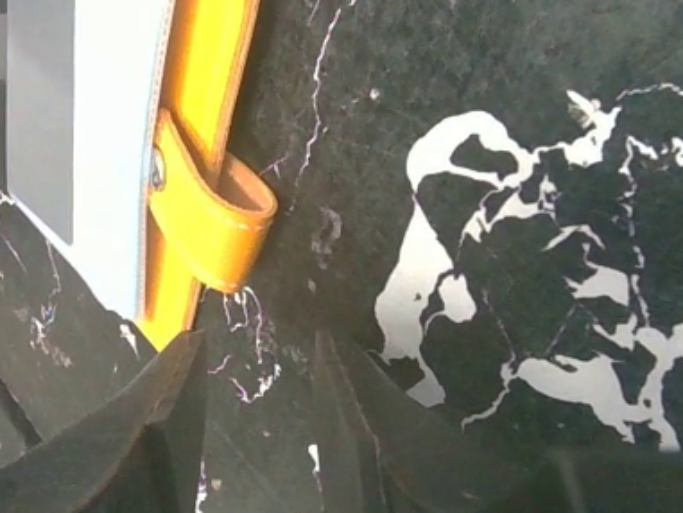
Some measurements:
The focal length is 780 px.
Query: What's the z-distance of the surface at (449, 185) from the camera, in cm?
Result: roughly 12cm
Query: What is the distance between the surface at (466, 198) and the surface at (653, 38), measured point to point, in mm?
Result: roughly 36mm
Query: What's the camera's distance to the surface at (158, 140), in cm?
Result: roughly 15cm
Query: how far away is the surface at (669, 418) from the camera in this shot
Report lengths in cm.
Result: roughly 11cm
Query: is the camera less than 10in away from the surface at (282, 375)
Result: yes
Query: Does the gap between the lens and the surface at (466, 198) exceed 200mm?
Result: no
